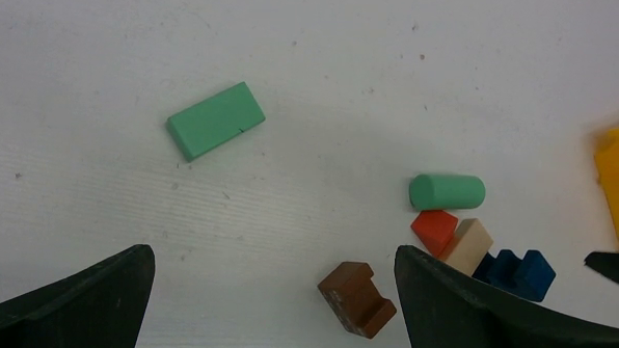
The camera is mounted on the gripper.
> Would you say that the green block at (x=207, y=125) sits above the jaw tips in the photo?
yes
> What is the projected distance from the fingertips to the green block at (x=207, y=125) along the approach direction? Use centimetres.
13.0 cm
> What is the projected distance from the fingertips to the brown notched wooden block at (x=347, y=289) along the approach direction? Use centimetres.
6.1 cm
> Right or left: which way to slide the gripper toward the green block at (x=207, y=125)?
left
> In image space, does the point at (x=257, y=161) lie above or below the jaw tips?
above
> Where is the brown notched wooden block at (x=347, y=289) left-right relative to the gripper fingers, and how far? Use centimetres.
4.5 cm to the right
